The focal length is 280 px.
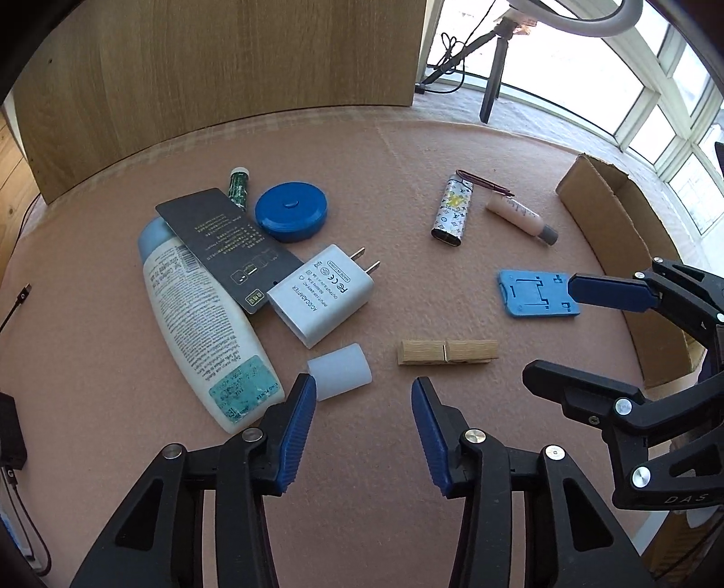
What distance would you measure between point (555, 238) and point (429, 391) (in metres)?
0.195

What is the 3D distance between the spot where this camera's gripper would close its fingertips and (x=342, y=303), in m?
0.040

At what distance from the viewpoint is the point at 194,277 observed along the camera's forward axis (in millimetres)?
130

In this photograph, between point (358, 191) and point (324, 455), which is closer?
point (324, 455)

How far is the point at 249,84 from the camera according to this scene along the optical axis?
8.49 inches

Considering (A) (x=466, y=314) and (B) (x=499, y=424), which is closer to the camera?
(B) (x=499, y=424)

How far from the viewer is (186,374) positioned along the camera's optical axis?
0.115 meters

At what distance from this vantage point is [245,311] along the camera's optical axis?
0.499 ft

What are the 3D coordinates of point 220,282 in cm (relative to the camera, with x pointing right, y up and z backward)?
(-7.8, 1.4, -13.7)

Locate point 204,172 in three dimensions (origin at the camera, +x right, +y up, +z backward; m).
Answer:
(-0.145, 0.124, -0.202)

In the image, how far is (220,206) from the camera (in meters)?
0.159

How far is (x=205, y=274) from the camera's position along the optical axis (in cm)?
13.4

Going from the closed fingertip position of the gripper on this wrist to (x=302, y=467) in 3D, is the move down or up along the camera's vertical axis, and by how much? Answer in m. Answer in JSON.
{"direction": "down", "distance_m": 0.045}

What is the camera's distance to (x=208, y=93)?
0.670ft

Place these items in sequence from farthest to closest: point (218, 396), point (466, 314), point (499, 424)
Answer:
point (466, 314)
point (499, 424)
point (218, 396)

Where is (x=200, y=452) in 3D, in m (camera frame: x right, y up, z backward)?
(-0.055, -0.048, -0.072)

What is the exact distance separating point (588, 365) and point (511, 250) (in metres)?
0.115

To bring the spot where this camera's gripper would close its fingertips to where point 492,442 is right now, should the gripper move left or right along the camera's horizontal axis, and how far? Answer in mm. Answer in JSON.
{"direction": "right", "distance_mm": 40}

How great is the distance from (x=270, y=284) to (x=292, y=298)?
0.026m

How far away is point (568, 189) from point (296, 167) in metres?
0.292

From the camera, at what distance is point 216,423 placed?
12.4cm

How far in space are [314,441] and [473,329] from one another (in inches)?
4.50

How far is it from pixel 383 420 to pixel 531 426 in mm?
97

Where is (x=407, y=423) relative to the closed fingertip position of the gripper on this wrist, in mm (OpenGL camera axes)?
(23, -26, -7)

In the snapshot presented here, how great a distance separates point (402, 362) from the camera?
14.4cm

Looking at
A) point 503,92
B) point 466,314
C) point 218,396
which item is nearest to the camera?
point 218,396

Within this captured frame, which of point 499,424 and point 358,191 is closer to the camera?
point 499,424
